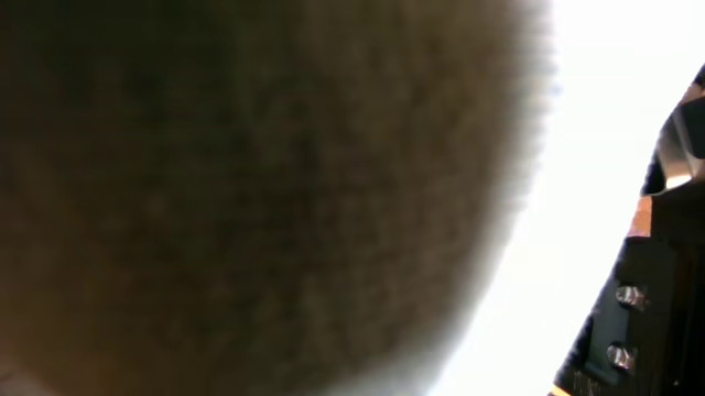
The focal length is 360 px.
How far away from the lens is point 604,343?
0.403 feet

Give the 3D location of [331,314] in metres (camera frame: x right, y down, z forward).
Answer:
(-0.004, 0.019, 0.060)

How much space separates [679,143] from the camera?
130 mm

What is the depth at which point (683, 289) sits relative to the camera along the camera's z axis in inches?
4.32

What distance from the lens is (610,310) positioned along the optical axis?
0.123 m

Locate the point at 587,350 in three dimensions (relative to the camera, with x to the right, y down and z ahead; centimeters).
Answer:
(8.4, 5.5, 12.7)

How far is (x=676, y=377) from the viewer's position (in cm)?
10.9

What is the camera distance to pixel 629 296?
0.119m

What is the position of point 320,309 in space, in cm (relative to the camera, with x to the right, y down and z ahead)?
(-0.6, 1.8, 5.9)

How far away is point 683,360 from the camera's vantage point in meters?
0.109

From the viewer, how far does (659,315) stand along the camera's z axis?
11.2 cm

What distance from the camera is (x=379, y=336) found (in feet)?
0.208
